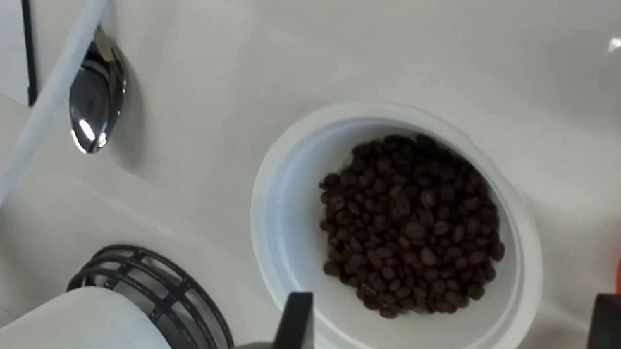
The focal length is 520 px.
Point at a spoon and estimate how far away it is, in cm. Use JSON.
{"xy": [100, 82], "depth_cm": 33.5}
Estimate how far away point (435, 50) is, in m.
0.26
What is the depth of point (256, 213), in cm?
27.8
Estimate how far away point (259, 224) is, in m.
0.28
